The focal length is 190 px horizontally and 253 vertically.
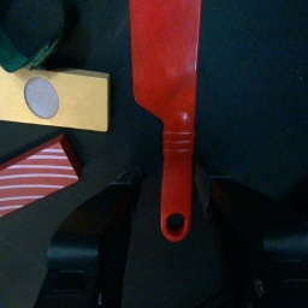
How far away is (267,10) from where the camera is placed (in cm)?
10.7

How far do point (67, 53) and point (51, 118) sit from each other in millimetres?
29

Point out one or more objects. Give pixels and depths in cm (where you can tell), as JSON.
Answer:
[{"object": "black table", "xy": [258, 85]}, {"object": "red knife", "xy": [164, 85]}, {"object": "dark green ring", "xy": [35, 49]}, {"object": "yellow block", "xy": [51, 100], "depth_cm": 10.5}, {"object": "red striped block", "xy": [36, 177], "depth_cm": 11.9}]

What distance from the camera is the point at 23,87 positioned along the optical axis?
10.2 centimetres

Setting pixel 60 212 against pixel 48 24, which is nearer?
pixel 48 24

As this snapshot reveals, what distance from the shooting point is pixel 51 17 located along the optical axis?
99 mm

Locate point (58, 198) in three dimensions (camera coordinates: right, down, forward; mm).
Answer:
(-70, 24, 136)

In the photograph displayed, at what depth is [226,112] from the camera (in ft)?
0.42

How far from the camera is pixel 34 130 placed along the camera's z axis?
0.12 meters

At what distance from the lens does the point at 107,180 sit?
13.4cm

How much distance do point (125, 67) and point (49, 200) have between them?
3.56 inches

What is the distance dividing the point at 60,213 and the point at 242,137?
0.458 feet

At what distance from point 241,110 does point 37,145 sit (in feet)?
0.44

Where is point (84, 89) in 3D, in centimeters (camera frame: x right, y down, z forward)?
(-3.9, -2.6, 10.4)

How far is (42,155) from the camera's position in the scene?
0.11 metres

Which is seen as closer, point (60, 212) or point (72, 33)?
point (72, 33)

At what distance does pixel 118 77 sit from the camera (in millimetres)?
112
